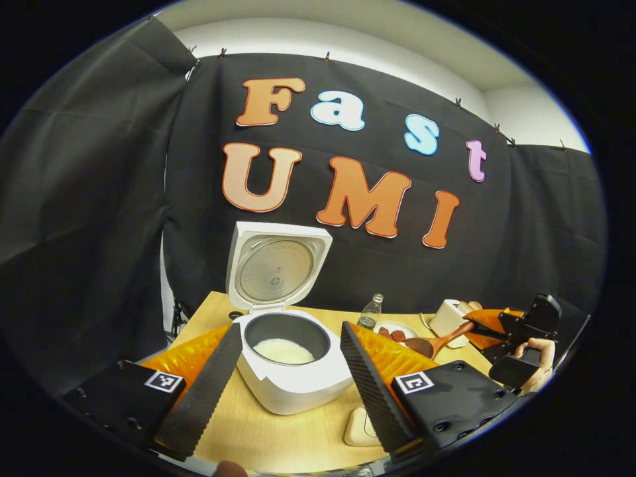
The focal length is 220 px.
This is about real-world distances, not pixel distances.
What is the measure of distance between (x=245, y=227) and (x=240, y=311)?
50.0 cm

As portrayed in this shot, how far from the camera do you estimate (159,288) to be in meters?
0.843

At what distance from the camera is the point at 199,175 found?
0.788 metres

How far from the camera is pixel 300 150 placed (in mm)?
788

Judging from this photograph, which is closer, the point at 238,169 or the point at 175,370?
the point at 175,370

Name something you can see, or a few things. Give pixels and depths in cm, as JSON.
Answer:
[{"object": "wooden spoon", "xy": [430, 344], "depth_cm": 25.6}, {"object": "white rice cooker", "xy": [291, 377], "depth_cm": 26.8}]

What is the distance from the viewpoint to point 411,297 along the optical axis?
100.8 cm

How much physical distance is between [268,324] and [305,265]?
0.656 ft

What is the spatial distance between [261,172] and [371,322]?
2.457 ft

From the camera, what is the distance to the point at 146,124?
0.502 m

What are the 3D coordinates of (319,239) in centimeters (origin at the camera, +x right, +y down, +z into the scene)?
(0.4, 0.3, 49.2)

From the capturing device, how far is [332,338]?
17.36 inches

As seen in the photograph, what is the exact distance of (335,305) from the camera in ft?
3.187

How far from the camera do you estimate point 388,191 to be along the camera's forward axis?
2.809 ft

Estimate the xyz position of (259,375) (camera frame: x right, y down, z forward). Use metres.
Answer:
(-0.092, 0.270, 0.286)

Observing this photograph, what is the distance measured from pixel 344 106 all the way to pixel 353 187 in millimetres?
424

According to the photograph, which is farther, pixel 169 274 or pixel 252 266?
pixel 169 274

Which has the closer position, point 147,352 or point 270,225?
point 270,225
